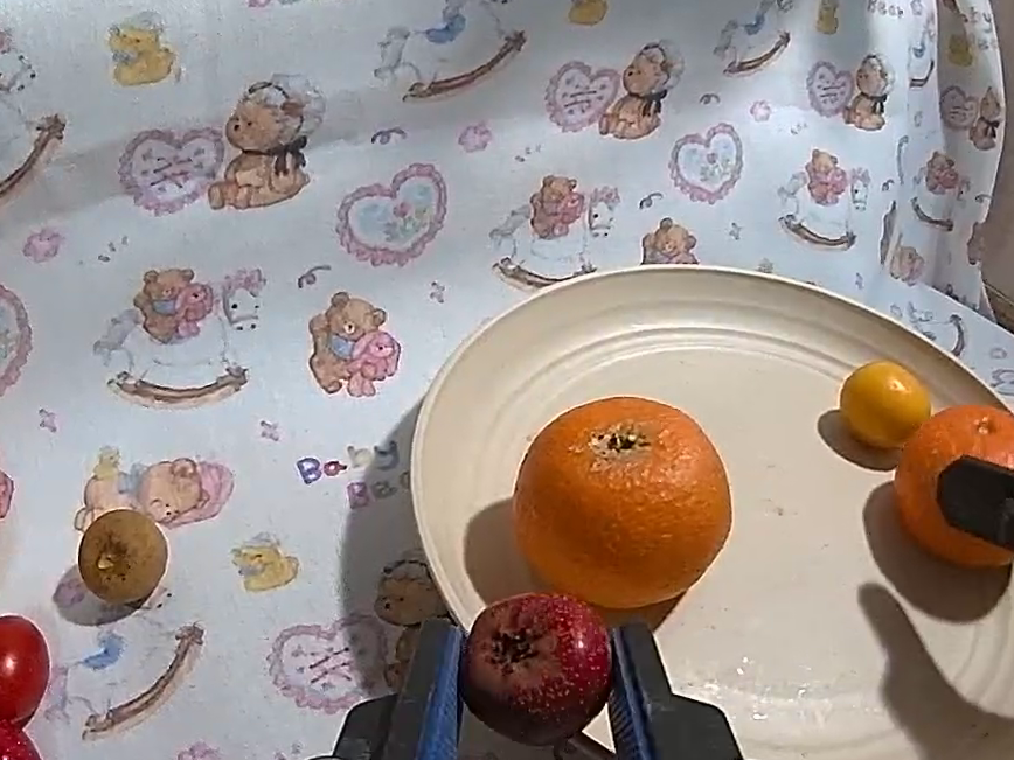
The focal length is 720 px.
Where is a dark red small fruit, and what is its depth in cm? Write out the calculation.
Location: (537, 667)
Edges: (536, 593), (536, 746)
Size in pixels = 746 − 593 = 153 px
Physical size ≈ 2.5 cm
Distance = focal length × physical size ÷ size in pixels = 720 × 2.5 ÷ 153 = 11.8 cm
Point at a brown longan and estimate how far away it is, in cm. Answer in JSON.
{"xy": [123, 556], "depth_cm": 15.2}
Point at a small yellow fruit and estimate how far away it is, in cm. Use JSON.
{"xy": [884, 404], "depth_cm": 20.3}
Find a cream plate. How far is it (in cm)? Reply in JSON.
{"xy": [812, 729], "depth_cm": 14.7}
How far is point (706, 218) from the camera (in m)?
0.273
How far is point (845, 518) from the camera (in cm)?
19.2
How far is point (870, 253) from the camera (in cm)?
29.8
